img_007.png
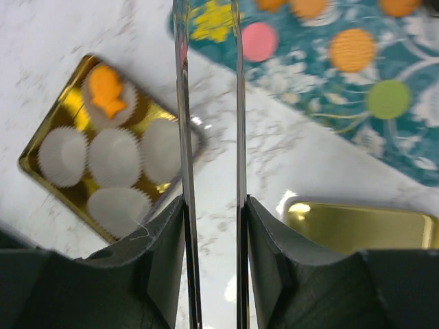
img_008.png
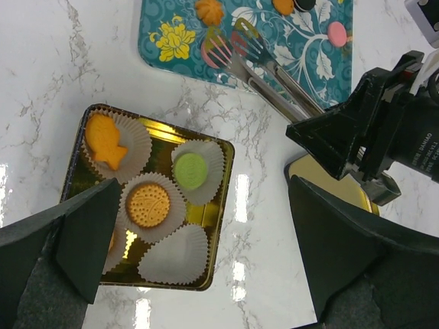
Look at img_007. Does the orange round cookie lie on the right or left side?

right

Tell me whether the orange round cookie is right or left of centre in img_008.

left

